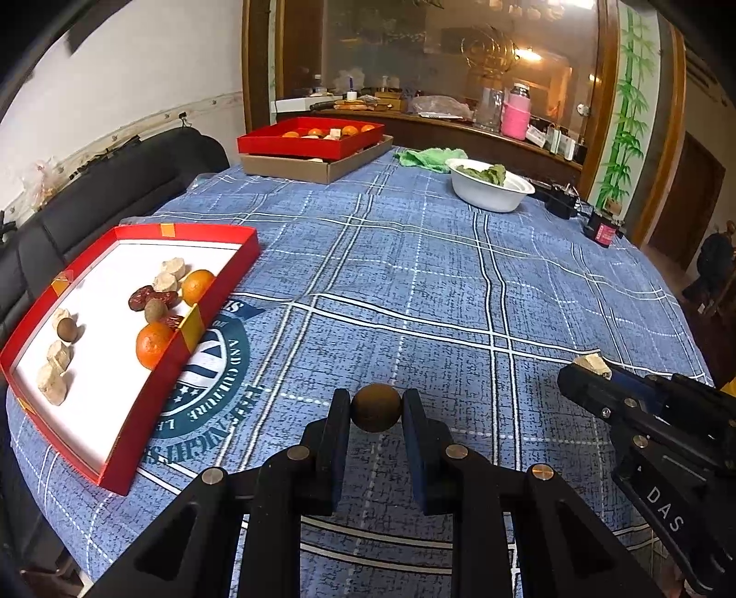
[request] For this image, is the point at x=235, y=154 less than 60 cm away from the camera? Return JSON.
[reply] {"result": false}
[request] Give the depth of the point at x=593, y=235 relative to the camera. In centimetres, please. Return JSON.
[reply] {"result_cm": 37.1}
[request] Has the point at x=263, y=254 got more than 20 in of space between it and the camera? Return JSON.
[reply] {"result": false}
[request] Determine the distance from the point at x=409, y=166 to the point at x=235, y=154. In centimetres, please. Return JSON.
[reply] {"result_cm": 129.8}
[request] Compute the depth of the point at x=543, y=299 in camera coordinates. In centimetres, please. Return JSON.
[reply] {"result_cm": 24.2}
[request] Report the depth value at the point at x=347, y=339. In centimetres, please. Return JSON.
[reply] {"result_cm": 20.2}
